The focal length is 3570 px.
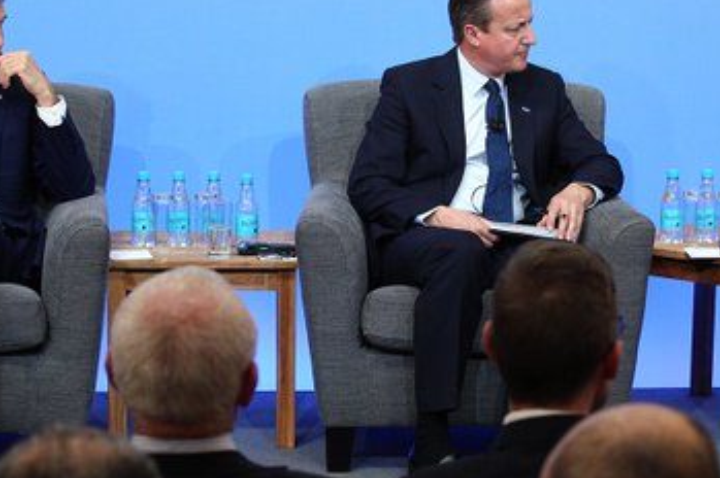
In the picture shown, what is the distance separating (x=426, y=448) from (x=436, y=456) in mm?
49

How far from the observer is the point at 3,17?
947 centimetres

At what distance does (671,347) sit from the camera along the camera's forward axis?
11.9 m

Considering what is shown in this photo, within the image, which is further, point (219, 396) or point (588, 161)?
point (588, 161)

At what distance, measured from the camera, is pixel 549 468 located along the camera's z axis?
3.49 m

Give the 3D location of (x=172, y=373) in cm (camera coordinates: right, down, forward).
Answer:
(-24, 17, 457)

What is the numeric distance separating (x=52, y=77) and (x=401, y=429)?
169cm

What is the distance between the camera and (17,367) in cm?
898

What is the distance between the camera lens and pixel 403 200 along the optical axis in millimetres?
9617

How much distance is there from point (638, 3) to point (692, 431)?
805cm

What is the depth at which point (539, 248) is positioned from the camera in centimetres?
535

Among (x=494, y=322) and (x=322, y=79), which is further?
(x=322, y=79)

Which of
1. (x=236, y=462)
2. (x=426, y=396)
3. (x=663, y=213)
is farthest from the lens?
(x=663, y=213)

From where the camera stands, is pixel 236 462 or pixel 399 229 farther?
pixel 399 229

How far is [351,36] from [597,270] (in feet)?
19.7

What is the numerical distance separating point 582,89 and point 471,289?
1707 mm

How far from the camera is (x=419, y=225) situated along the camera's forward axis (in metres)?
9.51

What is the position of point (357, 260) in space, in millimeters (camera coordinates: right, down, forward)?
(-5, 56, 9240)

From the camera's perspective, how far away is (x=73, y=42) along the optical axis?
36.3 feet

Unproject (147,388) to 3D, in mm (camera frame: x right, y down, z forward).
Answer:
(-271, 191, 4567)

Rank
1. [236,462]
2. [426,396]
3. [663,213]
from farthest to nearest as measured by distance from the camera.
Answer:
[663,213], [426,396], [236,462]

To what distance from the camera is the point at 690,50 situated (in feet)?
37.8

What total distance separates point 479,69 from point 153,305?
5.41 metres
